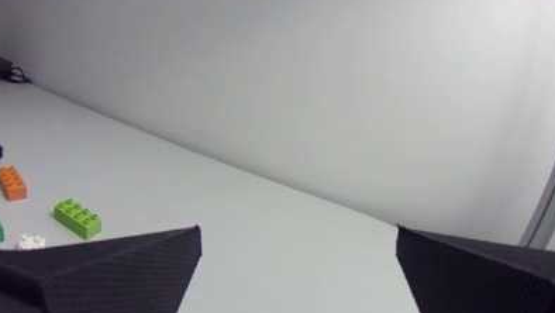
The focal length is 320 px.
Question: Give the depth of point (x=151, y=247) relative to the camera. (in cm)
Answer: About 8.2 centimeters from the camera.

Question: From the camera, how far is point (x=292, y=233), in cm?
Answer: Somewhere near 55.1 centimeters.

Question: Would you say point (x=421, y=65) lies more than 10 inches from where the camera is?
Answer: Yes

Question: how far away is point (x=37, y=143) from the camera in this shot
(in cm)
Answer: Point (x=37, y=143) sits about 50.7 centimeters away.

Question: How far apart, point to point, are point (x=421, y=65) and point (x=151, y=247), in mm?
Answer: They're about 774 millimeters apart.

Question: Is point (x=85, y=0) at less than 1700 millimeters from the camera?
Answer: Yes

